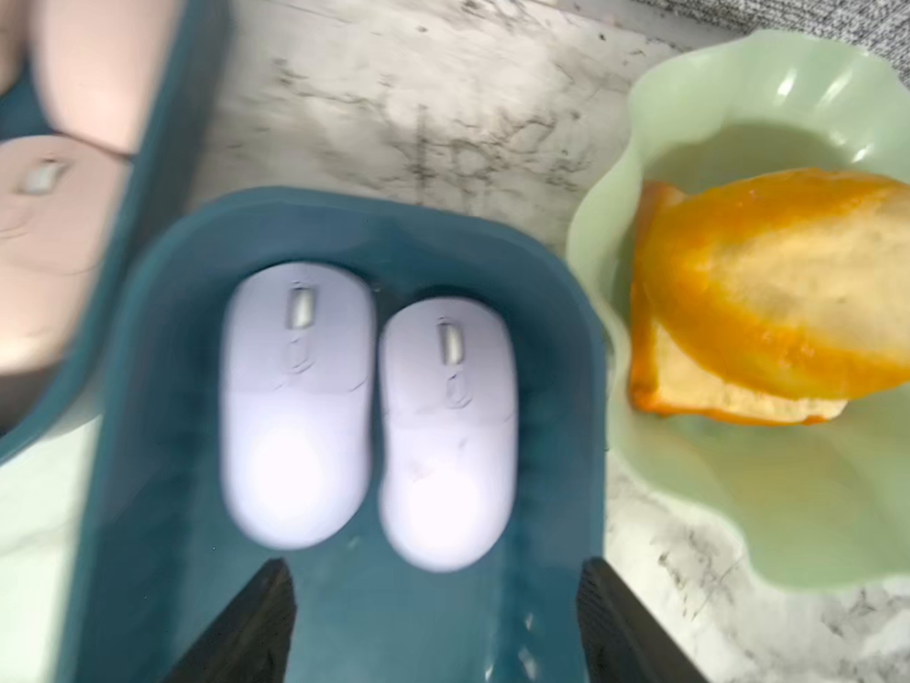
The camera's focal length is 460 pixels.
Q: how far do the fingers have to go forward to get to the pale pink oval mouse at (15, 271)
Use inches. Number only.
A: 3.7
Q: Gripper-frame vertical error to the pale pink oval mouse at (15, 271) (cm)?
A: up 3.2
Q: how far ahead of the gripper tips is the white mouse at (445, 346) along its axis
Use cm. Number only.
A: 10.6
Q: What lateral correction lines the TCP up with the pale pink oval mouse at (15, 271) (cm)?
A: left 15.6
